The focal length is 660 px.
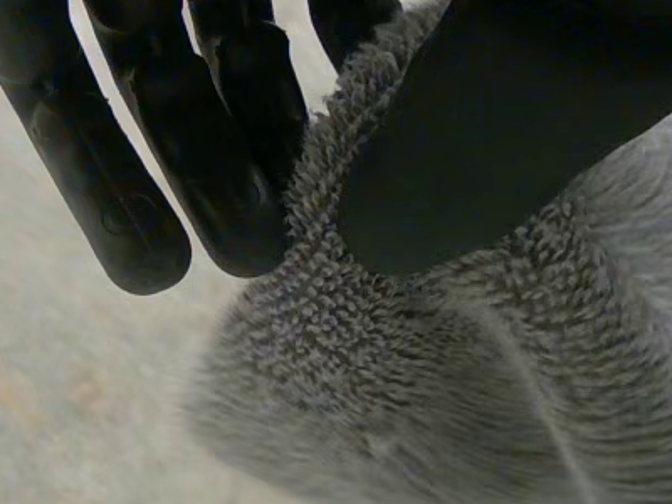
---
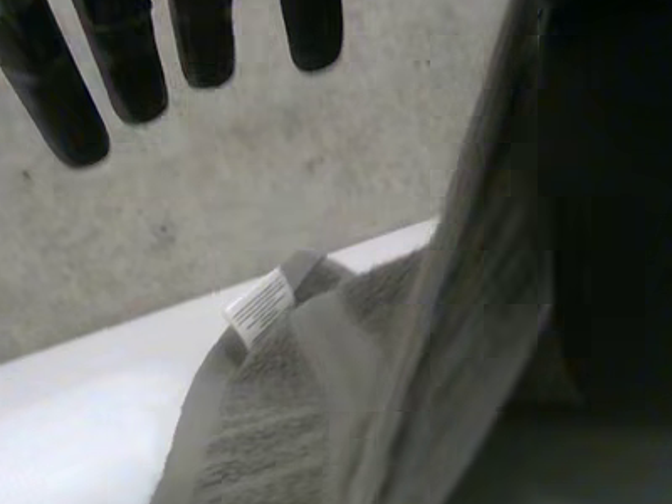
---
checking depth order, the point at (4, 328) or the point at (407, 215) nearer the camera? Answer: the point at (4, 328)
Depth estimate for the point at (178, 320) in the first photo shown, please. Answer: 59.6 cm
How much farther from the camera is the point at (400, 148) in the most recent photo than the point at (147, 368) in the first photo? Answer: 29.2 cm
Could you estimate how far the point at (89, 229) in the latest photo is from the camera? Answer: 60.9 cm
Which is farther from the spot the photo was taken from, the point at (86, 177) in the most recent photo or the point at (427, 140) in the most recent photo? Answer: the point at (427, 140) in the most recent photo
